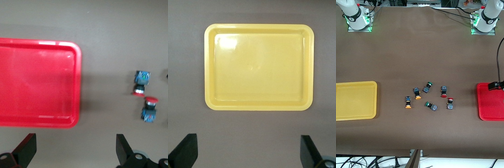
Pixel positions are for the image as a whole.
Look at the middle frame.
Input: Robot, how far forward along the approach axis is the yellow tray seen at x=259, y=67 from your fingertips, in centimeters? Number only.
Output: 40.8
